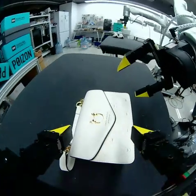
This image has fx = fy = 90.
### the point at (x=164, y=49) vs the table near (x=73, y=77), which is further away
the table near (x=73, y=77)

### The bag near (x=113, y=135) or the gold clasp near (x=96, y=118): which one is nearer the camera?
the bag

### Which is nearer in depth, the point at (x=36, y=108) or the point at (x=43, y=92)?
the point at (x=36, y=108)

### Say the depth of the point at (x=156, y=129). (in meters)
about 0.227 meters

### What distance separates the point at (x=108, y=109) from the camera (meters)?
about 0.216 meters

### The point at (x=122, y=146) — depth (meters)?
about 0.152 meters

